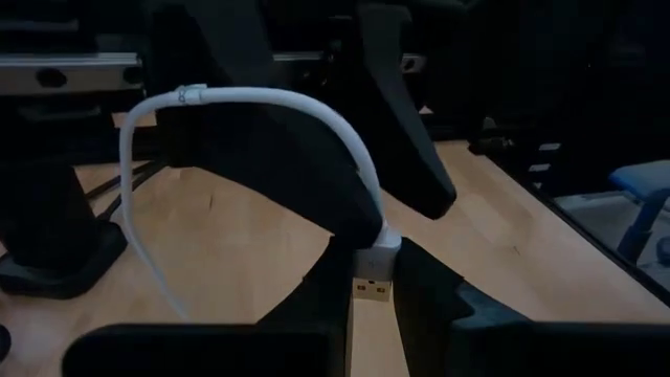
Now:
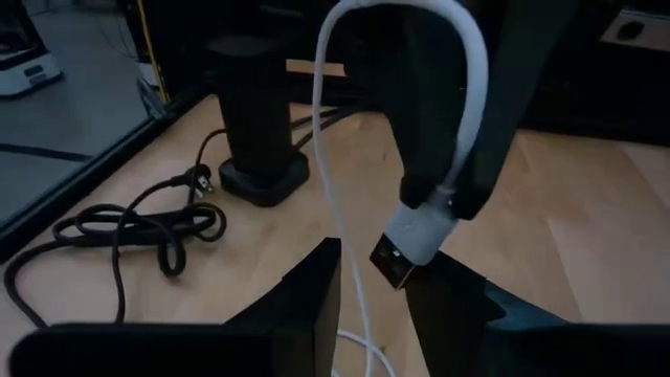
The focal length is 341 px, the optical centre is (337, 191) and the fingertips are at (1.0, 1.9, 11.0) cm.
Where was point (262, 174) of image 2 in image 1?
[62, 261]
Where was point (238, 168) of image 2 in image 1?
[24, 263]
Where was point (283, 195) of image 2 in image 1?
[96, 275]
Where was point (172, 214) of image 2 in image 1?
out of view
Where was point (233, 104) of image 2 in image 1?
out of view
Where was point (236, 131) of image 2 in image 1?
[9, 225]
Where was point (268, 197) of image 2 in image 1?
[76, 284]
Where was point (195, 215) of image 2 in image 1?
out of view
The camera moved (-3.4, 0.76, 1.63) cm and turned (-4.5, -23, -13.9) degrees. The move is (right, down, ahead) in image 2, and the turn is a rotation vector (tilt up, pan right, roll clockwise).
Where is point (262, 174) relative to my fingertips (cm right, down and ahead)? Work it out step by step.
In image 1: (62, 261)
Lens distortion: small, but there's too little parallax to triangulate reliably
Depth by eye ~ 33.8 cm
Right of the camera = (x - centre x) * depth / focal length = (262 - 337) * 33.8 / 341 = -7.4 cm
Down from the camera = (y - centre y) * depth / focal length = (174 - 191) * 33.8 / 341 = -1.7 cm
From the fingertips = (right, down, depth) - fingertips = (-7.4, -1.7, 33.8) - (1.0, 1.9, 11.0) = (-8.4, -3.6, 22.8) cm
Between the fingers? no
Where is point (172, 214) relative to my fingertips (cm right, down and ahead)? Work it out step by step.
In image 1: out of view, so can't triangulate
Depth by eye ~ 30.2 cm
Right of the camera ~ -14.8 cm
Down from the camera ~ 2.0 cm
From the fingertips = (right, down, depth) - fingertips = (-14.8, 2.0, 30.2) - (1.0, 1.9, 11.0) = (-15.8, 0.1, 19.2) cm
Between the fingers? no
